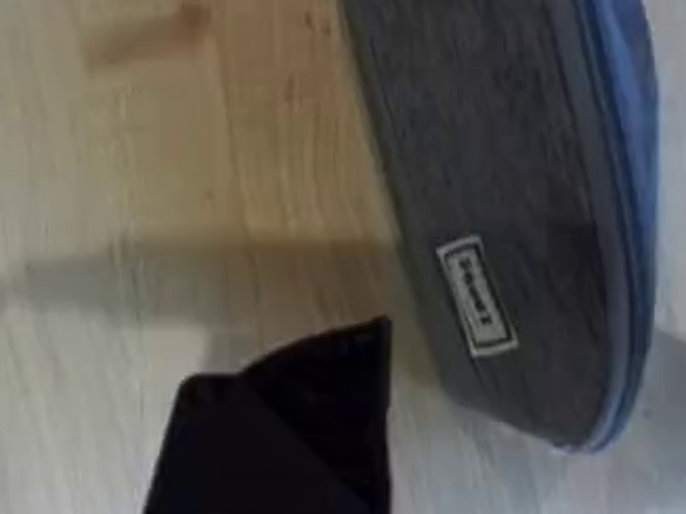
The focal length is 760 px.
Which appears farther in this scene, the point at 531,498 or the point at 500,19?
the point at 531,498

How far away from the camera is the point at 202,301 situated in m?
0.278

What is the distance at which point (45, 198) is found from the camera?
27.9cm

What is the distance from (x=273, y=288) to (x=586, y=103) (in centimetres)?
13.4

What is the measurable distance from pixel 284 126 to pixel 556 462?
161mm

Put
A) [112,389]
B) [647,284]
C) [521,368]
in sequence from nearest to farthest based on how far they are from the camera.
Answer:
[647,284] → [521,368] → [112,389]

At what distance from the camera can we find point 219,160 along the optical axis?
284 millimetres

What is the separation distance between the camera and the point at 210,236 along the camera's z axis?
11.06 inches

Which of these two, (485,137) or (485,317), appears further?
(485,317)

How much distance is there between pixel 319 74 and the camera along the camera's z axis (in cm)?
29.0

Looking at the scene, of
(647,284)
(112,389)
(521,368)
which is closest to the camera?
(647,284)

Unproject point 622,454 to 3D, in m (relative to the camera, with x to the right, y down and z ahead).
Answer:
(0.106, 0.075, 0.279)

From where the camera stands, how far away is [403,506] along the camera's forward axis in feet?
0.892

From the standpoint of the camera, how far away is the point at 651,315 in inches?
7.75

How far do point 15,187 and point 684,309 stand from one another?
0.824 ft

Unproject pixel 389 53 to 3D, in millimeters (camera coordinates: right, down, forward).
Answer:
(16, -67, 256)

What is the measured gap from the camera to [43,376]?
27.2cm

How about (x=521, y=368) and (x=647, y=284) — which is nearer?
(x=647, y=284)

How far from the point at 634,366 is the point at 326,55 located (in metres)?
0.162

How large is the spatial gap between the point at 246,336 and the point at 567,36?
15.1cm

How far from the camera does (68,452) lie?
10.59 inches

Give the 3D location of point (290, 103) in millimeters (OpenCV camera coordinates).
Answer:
(-19, -56, 288)

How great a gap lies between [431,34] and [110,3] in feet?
0.417
